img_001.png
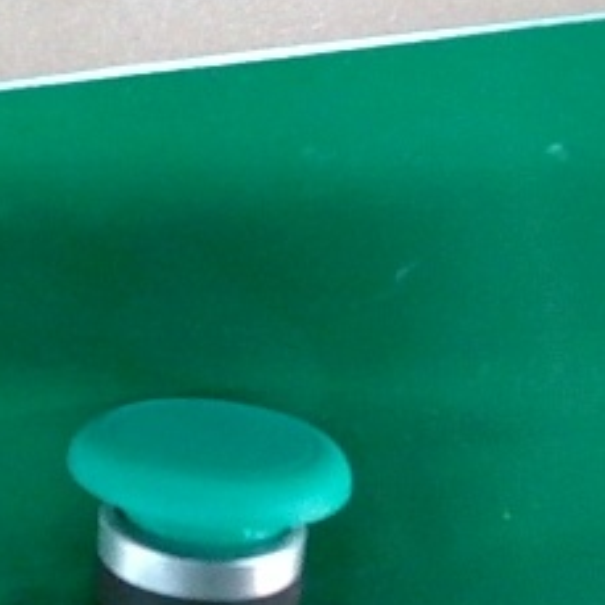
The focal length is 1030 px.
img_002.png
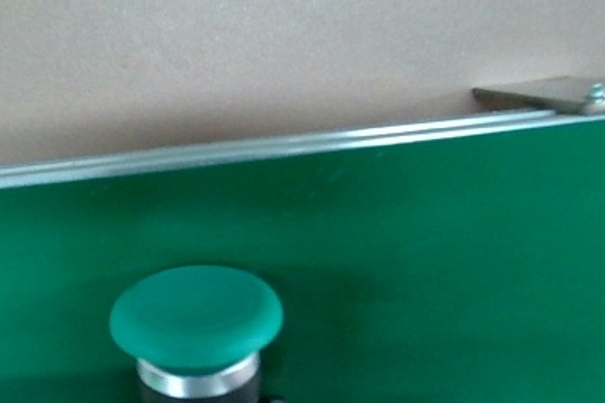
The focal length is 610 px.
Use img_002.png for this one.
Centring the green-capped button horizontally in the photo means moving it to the right.
